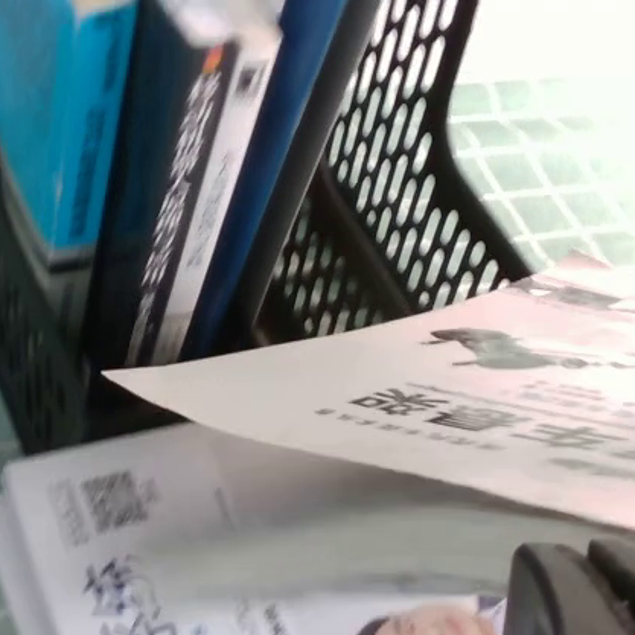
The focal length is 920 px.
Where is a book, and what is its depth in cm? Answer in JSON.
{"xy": [191, 44], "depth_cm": 26.3}
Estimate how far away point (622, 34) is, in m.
0.815
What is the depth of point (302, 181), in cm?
33.3
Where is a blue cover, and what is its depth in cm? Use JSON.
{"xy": [279, 110], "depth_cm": 30.0}
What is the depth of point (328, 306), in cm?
51.5
